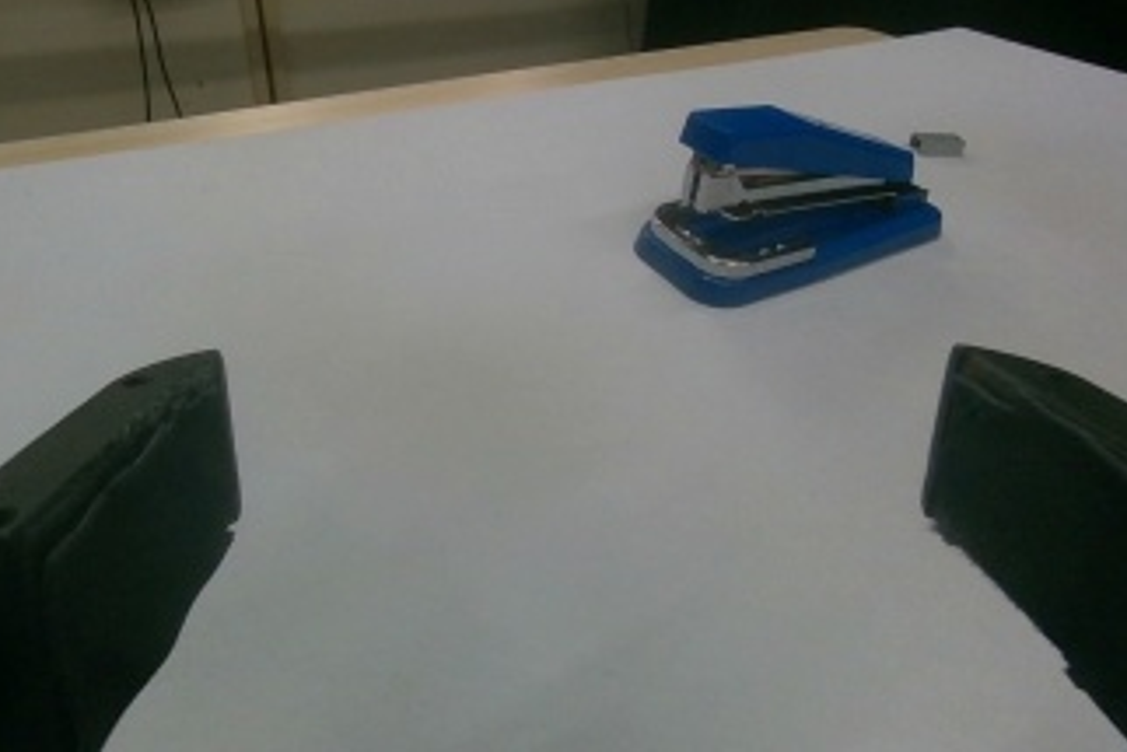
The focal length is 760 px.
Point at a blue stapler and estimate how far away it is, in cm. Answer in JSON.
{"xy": [799, 201], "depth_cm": 29.5}
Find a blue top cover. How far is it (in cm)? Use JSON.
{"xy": [754, 138], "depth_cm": 26.4}
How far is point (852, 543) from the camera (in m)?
0.20
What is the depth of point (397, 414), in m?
0.23
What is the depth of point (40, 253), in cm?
29.8
